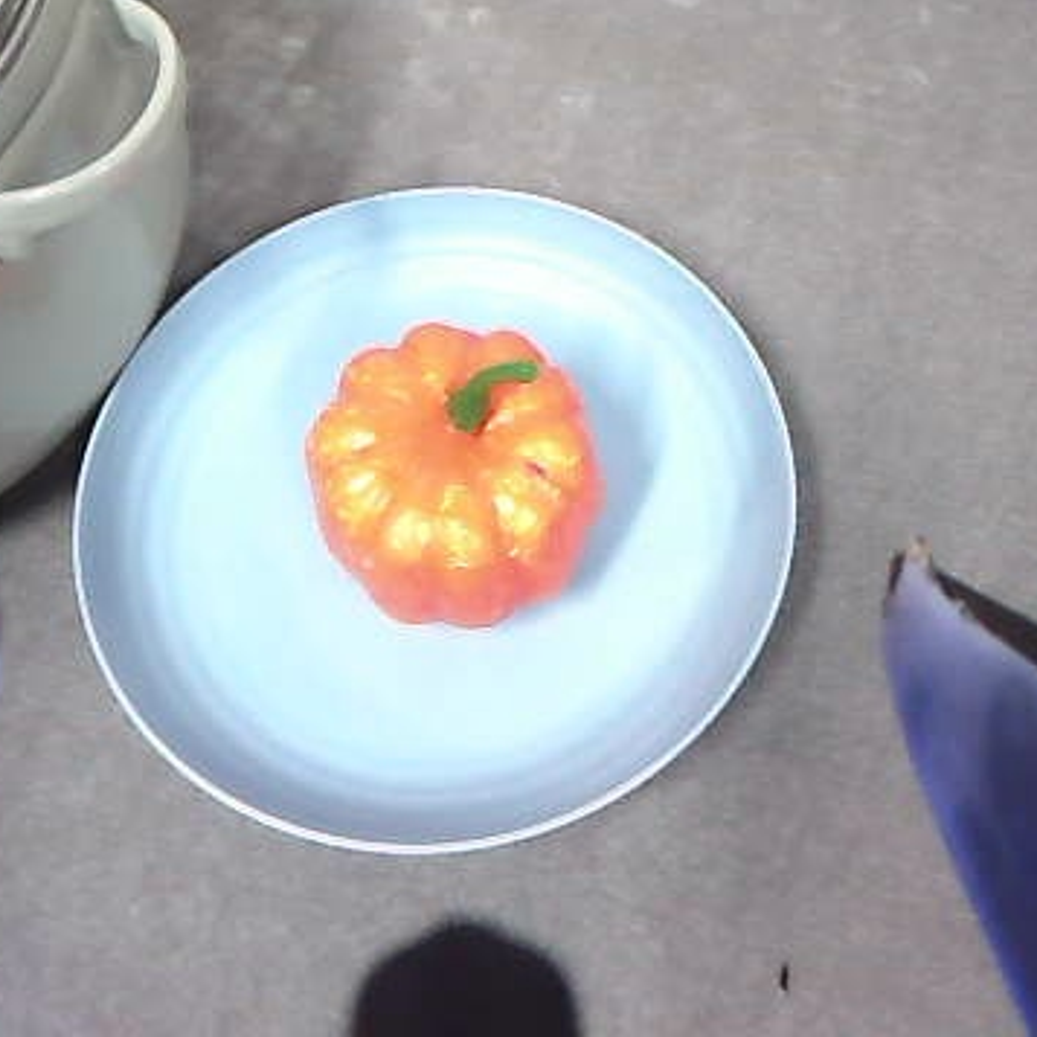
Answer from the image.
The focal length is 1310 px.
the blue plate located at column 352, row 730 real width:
7.7 inches
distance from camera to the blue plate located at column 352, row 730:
13.7 inches
